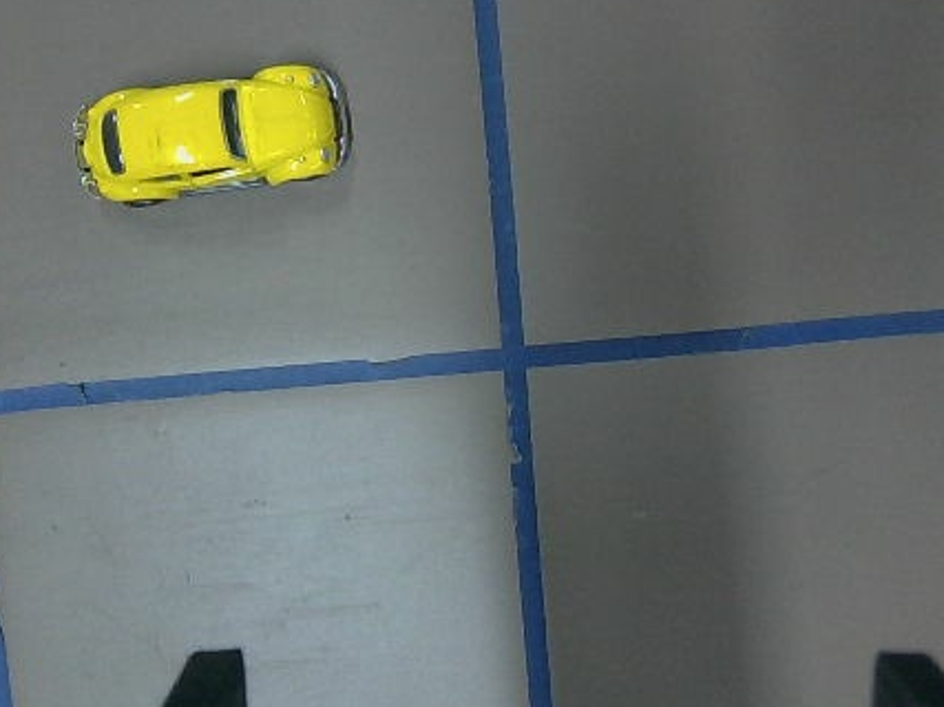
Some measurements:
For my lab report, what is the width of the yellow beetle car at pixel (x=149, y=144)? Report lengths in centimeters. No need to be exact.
~4 cm

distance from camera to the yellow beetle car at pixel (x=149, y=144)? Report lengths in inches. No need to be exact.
~16 in

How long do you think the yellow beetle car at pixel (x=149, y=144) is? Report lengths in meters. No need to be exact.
~0.12 m

